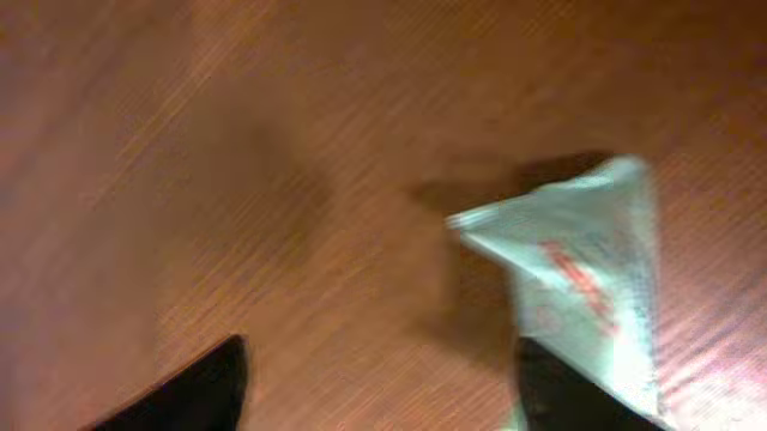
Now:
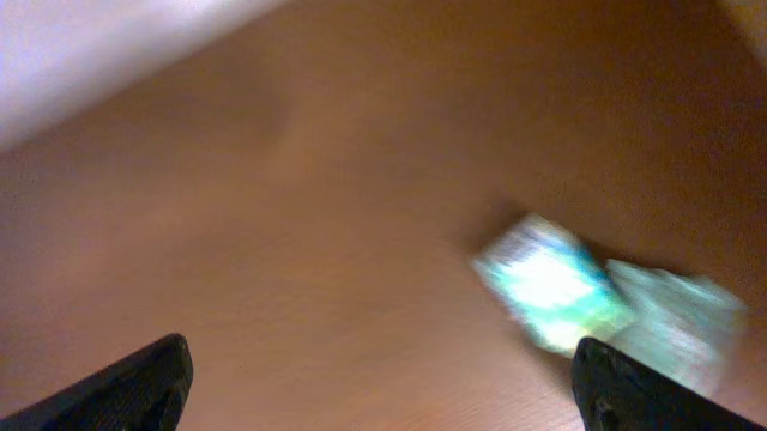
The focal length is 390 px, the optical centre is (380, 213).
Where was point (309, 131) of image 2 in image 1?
[91, 128]
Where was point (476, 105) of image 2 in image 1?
[302, 16]
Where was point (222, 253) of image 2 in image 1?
[33, 328]
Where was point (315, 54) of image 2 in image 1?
[66, 15]
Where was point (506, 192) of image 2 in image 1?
[377, 129]
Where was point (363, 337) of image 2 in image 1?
hidden
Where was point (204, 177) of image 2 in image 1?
out of view
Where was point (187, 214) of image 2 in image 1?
out of view
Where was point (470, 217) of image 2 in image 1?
[336, 182]
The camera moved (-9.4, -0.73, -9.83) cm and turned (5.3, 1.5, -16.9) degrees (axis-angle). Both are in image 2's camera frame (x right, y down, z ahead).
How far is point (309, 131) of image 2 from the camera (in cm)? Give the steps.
In image 1: (91, 128)
Lens distortion: small
Without the rotation = (91, 128) rotated by (-5.3, -1.5, 16.9) degrees = (115, 83)
Disparity in x = 115 − 309 = -194 px
Pixels from centre = 115 − 380 = -265 px
Depth = (focal length × move right − pixels from centre × move ahead) ÷ disparity = (390 × (-9.4) − (-265) × (-9.83)) ÷ (-194) = (-3666 − 2604.95) ÷ (-194) = -6270.95 ÷ (-194) = 32.3 cm
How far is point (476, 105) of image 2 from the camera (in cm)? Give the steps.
In image 1: (302, 16)
Lens distortion: small
Without the rotation = (302, 16) rotated by (-5.3, -1.5, 16.9) degrees = (348, 44)
Disparity in x = 348 − 476 = -128 px
Pixels from centre = 348 − 380 = -32 px
Depth = (focal length × move right − pixels from centre × move ahead) ÷ disparity = (390 × (-9.4) − (-32) × (-9.83)) ÷ (-128) = (-3666 − 314.56) ÷ (-128) = -3980.56 ÷ (-128) = 31.1 cm
